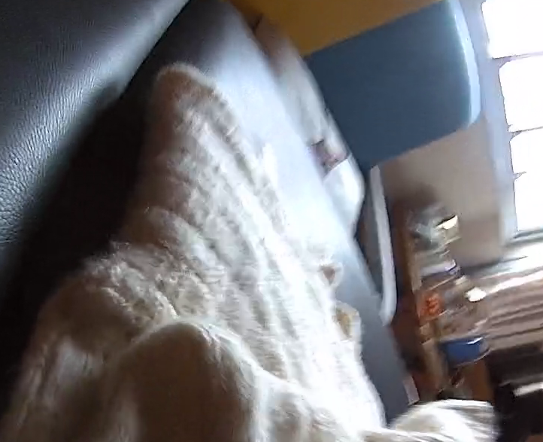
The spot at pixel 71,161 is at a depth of 179 mm.
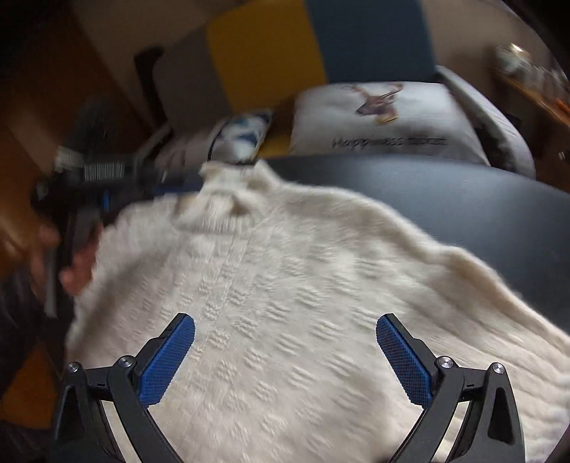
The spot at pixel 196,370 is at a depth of 154 mm.
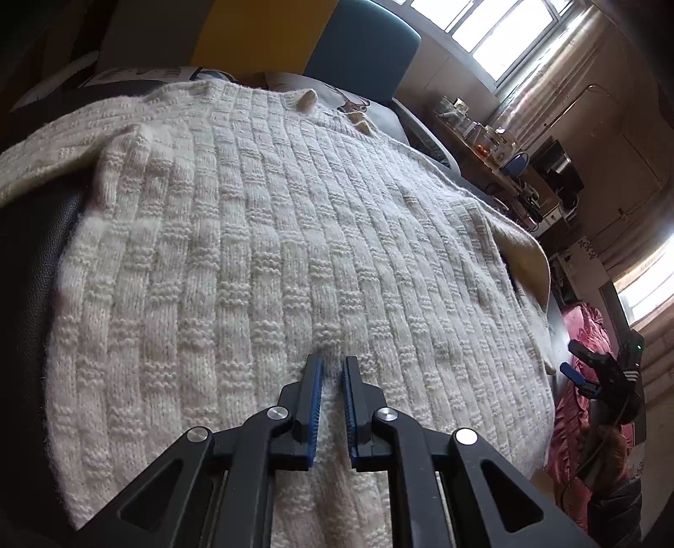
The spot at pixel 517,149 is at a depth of 1146 mm.
